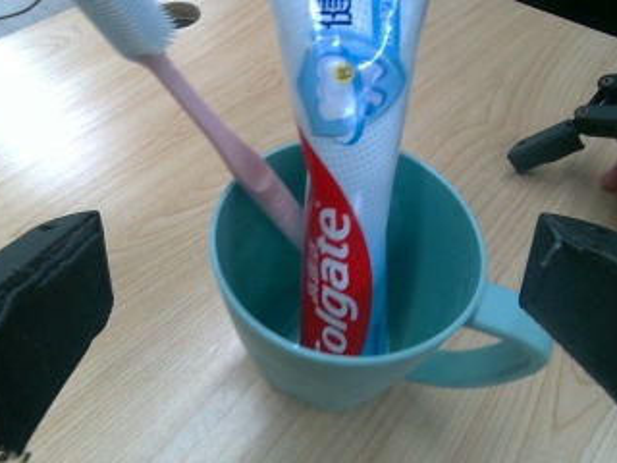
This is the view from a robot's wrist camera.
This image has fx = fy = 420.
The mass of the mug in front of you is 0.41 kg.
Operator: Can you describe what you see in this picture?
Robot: Between your black gripper fingers, a teal mug holding a pink toothbrush and a tube of Colgate toothpaste stands on a light wood-grain table, with part of a black device at the right.
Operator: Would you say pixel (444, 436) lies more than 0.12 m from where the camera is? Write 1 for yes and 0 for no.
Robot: 1
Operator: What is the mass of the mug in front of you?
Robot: 0.41 kg
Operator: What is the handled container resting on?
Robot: It is resting on a table with a light wood-grain surface.
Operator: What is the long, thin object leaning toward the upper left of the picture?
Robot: It is a pink toothbrush with pale bristles.
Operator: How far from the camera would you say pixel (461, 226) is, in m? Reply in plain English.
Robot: Looking through the camera, pixel (461, 226) is about 0.147 m away.
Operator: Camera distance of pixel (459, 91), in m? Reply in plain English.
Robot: The camera is separated from pixel (459, 91) by 0.341 m.
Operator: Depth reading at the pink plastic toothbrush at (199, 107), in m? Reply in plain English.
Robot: From the viewpoint of this photo, the pink plastic toothbrush at (199, 107) is 0.121 m away.
